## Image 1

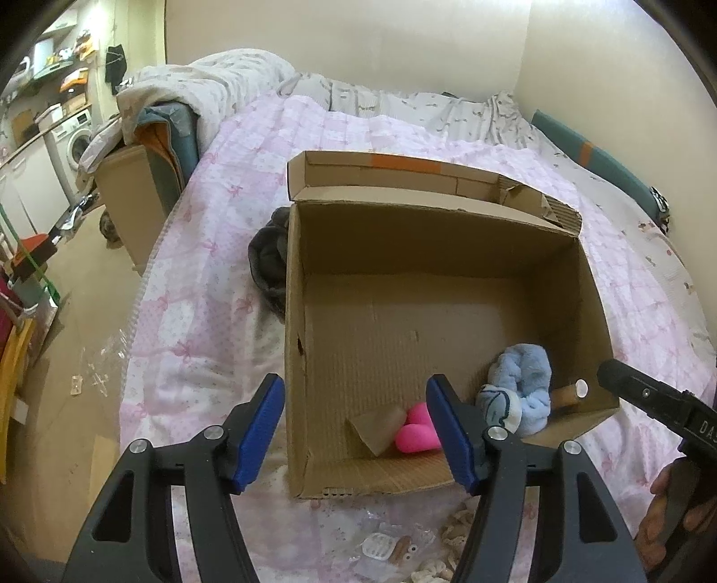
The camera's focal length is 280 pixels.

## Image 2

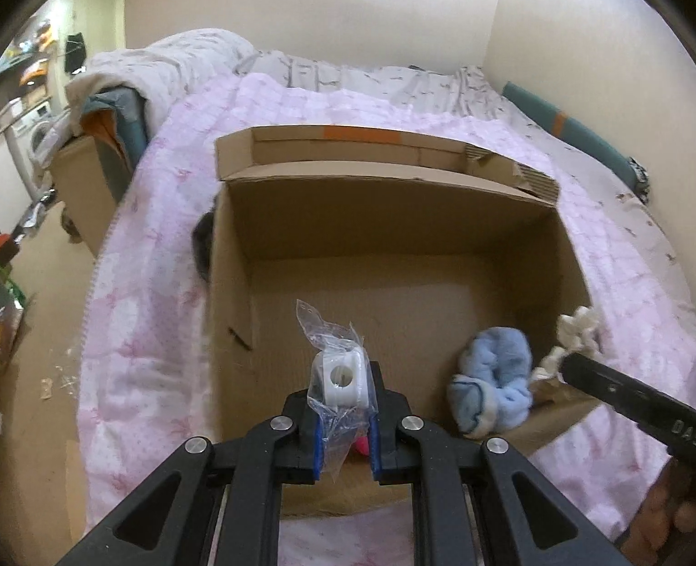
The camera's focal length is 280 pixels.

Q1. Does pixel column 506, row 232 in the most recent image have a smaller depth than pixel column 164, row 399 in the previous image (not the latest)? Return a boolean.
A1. False

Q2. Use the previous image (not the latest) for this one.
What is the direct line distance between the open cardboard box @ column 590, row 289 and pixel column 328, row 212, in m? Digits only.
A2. 0.263

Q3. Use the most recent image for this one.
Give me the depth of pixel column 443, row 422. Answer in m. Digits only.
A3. 0.207

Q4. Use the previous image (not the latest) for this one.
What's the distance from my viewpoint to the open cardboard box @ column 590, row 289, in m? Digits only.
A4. 0.204

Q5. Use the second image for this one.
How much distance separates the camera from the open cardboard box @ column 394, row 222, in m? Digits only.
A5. 0.220

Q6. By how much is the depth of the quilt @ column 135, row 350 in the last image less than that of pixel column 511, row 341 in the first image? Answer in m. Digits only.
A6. 0.076

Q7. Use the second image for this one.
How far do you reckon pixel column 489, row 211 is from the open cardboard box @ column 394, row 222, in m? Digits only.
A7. 0.085

